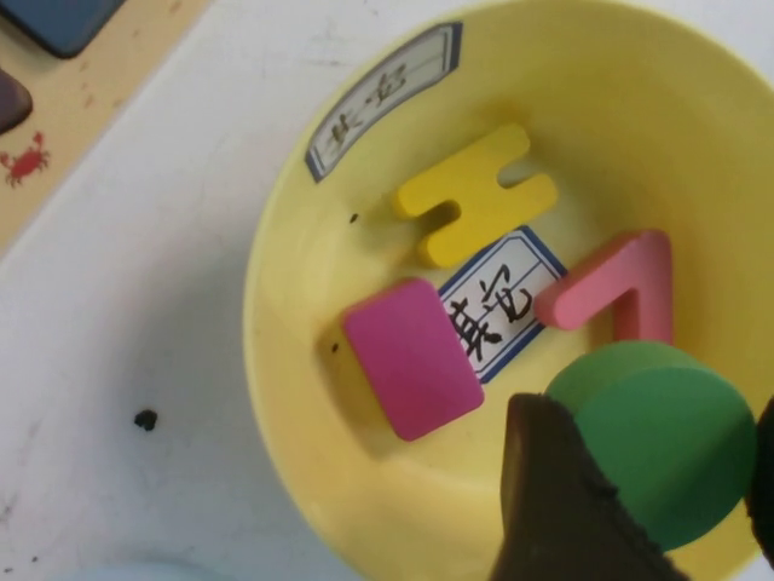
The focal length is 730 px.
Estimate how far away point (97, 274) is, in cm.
17.9
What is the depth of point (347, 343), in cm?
17.5
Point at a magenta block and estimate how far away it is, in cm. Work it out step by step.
Position in the image: (411, 357)
Edges: (368, 380), (456, 336)
Size in the image = √((456 - 368)² + (380 - 336)²) = 98 px
True size ≈ 2.3 cm
Distance = focal length · true size / size in the image = 730 · 2.3 / 98 = 17.1 cm
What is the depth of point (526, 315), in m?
0.188
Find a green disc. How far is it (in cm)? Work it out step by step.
Position in the image: (660, 439)
Edges: (610, 345), (727, 515)
Size in the image = √((727 - 610)² + (515 - 345)²) = 206 px
True size ≈ 3.2 cm
Distance = focal length · true size / size in the image = 730 · 3.2 / 206 = 11.3 cm
